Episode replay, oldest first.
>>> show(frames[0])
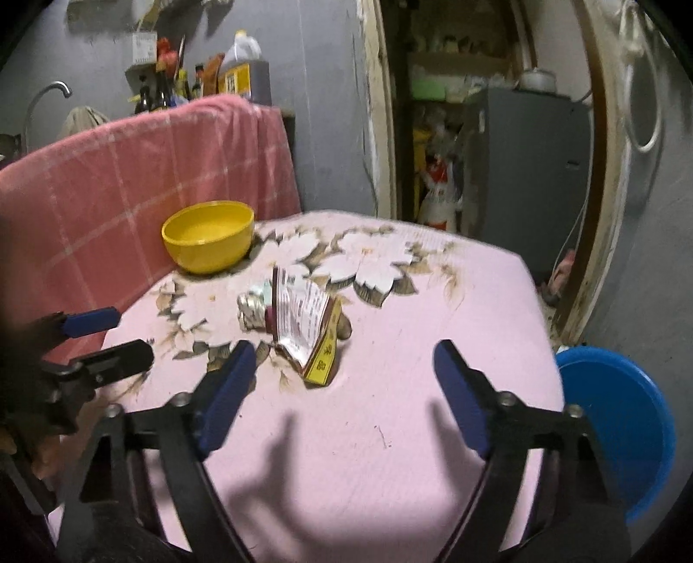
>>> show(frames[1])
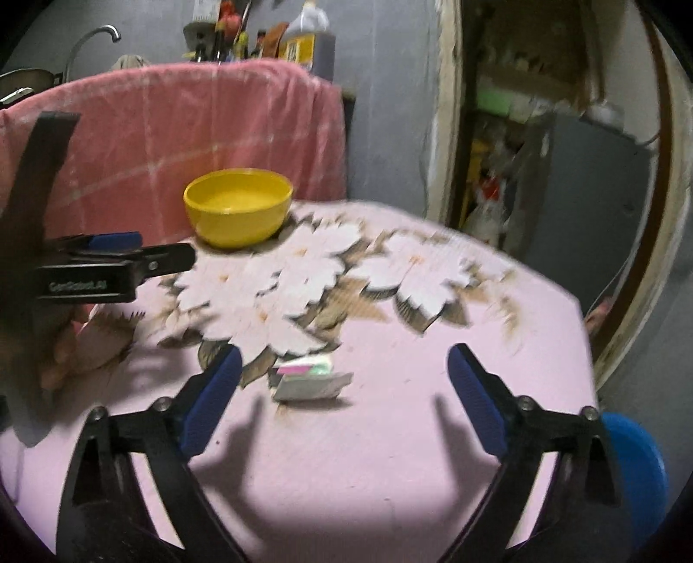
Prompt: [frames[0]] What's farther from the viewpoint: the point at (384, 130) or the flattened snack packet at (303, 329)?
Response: the point at (384, 130)

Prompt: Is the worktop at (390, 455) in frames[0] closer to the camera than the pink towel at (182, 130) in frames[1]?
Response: yes

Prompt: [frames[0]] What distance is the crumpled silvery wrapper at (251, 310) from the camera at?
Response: 8.6 inches

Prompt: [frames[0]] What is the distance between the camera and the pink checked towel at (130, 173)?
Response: 9.8 inches

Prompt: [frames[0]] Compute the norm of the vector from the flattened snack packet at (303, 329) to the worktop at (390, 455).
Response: 3.9 inches

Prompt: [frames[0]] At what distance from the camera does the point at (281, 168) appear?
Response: 22.4 inches

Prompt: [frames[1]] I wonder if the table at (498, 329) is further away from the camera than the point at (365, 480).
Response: yes

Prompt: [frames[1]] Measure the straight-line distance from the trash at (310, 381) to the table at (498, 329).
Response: 5.3 inches

